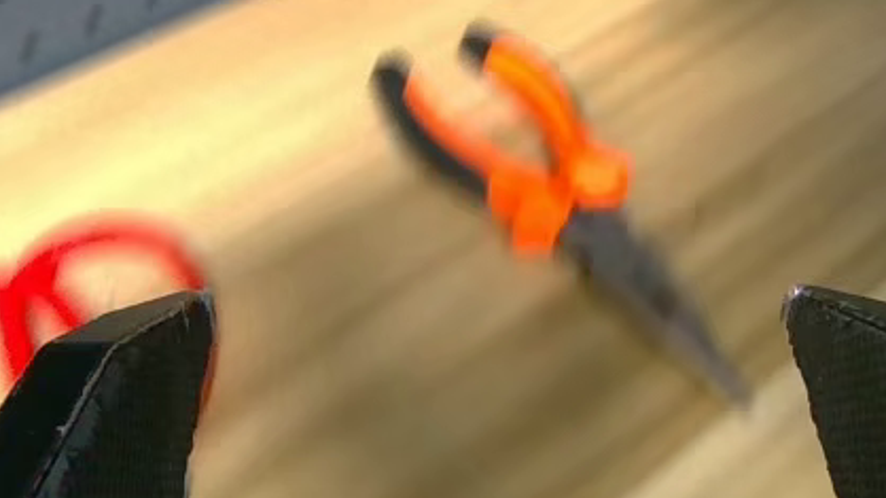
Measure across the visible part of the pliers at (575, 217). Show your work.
Actual size ≈ 4.0 cm
Endpoints: (539, 255), (628, 162)
Size in the image = √((628 − 539)² + (255 − 162)²) = 129 px
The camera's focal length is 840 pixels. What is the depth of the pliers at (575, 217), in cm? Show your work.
Depth = focal length × actual size ÷ size in the image = 840 × 4.0 ÷ 129 = 26.0 cm
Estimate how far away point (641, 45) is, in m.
0.322
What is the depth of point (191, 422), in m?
0.097
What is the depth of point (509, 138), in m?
0.296
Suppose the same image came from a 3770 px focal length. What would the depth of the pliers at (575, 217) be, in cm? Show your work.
Depth = focal length × actual size ÷ size in the image = 3770 × 4.0 ÷ 129 = 116.9 cm
